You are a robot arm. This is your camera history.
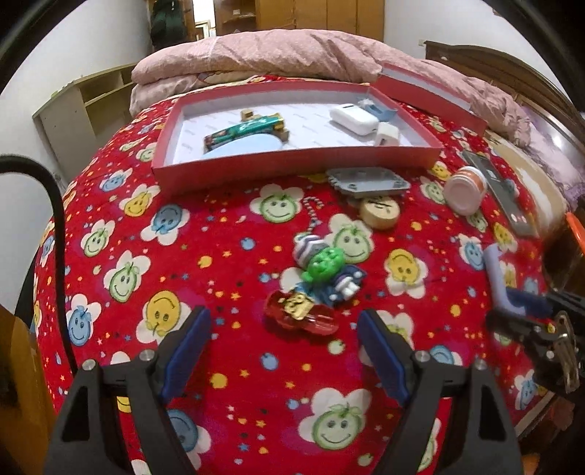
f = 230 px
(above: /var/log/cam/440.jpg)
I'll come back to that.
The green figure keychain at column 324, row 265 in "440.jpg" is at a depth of 12.0 centimetres.
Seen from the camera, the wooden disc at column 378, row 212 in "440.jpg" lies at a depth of 14.8 centimetres.
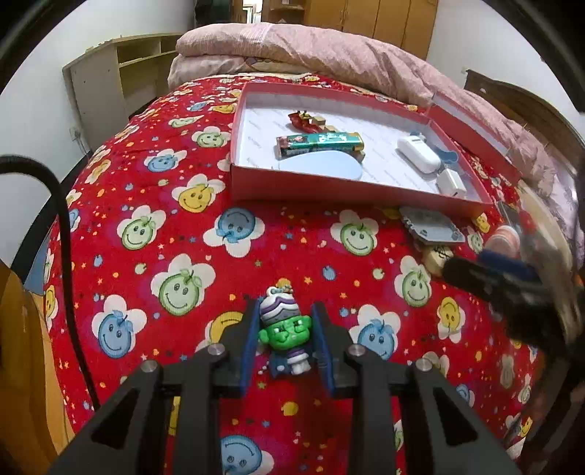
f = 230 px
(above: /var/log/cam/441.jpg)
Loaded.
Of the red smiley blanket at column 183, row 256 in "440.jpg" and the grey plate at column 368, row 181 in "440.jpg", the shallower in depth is the red smiley blanket.
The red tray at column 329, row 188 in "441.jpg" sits 14.8 centimetres from the camera.
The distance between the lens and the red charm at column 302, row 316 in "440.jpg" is 10.7 centimetres.
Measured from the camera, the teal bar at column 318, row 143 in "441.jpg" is 18.0 centimetres away.
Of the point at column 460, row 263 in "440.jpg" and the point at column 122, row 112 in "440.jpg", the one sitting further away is the point at column 122, row 112 in "440.jpg".
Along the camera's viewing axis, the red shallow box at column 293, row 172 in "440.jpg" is 17.3 centimetres out.
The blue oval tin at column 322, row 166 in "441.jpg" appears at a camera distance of 16.8 centimetres.
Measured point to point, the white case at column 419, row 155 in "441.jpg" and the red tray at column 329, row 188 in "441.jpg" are 14.6 centimetres apart.
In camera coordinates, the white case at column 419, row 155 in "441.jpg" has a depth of 20.1 centimetres.
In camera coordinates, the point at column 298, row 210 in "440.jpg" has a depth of 16.0 centimetres.
